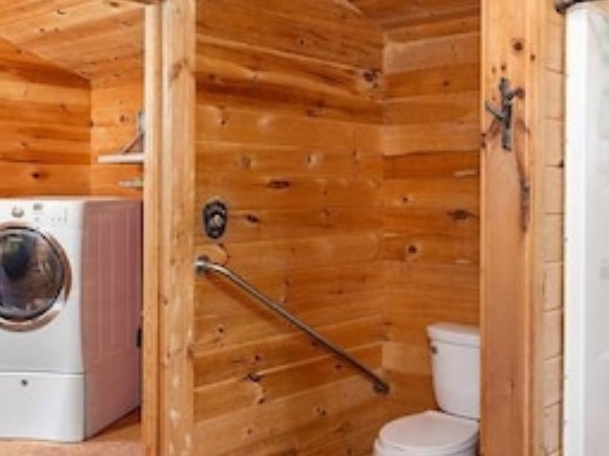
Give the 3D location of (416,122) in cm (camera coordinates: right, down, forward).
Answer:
(48, -45, 300)

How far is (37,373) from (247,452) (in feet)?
5.15

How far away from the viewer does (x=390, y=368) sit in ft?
10.3

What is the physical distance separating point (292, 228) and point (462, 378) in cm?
84

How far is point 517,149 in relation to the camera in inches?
63.1

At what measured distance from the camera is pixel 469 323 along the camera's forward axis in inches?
112

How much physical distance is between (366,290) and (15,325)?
175cm

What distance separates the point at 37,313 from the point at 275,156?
170 cm

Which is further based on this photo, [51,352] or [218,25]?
[51,352]

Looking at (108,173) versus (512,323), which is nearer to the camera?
(512,323)

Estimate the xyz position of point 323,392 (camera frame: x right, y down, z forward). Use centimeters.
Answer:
(9, 65, 290)

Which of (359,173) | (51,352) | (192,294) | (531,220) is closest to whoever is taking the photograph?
(531,220)

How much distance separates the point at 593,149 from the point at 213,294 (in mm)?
1320

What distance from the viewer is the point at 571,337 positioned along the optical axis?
1.71 meters

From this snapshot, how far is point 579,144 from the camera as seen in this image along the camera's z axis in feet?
5.53

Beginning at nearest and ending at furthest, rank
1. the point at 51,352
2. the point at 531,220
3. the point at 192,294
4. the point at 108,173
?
the point at 531,220 → the point at 192,294 → the point at 51,352 → the point at 108,173

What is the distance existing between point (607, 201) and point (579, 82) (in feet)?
1.14

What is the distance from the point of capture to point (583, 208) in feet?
5.57

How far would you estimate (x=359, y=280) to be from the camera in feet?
9.97

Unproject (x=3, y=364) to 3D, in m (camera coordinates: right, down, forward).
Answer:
(-1.41, 0.65, 3.80)

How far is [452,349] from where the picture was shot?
2.63 metres

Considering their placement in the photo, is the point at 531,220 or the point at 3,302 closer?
the point at 531,220

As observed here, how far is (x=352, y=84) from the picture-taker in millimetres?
2951
